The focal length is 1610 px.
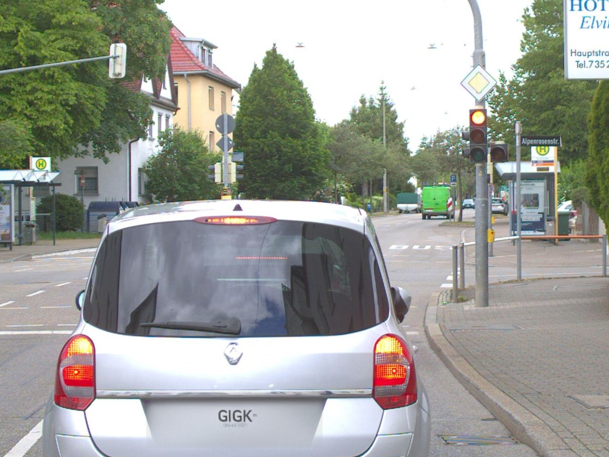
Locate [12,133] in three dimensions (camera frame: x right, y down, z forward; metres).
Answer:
(-9.84, -3.19, 54.13)

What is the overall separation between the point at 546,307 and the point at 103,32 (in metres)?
45.4

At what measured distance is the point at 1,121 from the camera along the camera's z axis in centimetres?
5311

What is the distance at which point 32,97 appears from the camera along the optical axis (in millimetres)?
64792

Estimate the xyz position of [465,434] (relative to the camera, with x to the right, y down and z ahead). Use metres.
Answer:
(1.12, 1.42, 11.19)

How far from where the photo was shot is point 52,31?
213 feet

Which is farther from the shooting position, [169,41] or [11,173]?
[169,41]

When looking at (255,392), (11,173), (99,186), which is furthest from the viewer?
(99,186)

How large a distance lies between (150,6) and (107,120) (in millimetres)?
7187

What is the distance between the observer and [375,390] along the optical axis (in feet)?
21.4

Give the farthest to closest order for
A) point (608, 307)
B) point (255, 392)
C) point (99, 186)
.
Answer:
point (99, 186) → point (608, 307) → point (255, 392)

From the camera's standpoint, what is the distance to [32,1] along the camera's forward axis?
67970mm

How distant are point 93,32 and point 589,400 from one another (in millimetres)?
56336

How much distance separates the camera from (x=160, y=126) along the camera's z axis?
77882 mm

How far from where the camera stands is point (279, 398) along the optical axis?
21.3 feet

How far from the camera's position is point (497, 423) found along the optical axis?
11642 millimetres

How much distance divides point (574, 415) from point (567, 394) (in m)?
1.26

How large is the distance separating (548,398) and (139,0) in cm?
6171

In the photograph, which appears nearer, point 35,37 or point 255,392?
point 255,392

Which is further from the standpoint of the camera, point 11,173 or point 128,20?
point 128,20

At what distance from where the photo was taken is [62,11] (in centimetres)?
6669

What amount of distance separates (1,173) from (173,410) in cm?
4848

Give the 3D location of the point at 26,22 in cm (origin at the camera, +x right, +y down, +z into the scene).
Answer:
(-1140, -838, 6589)
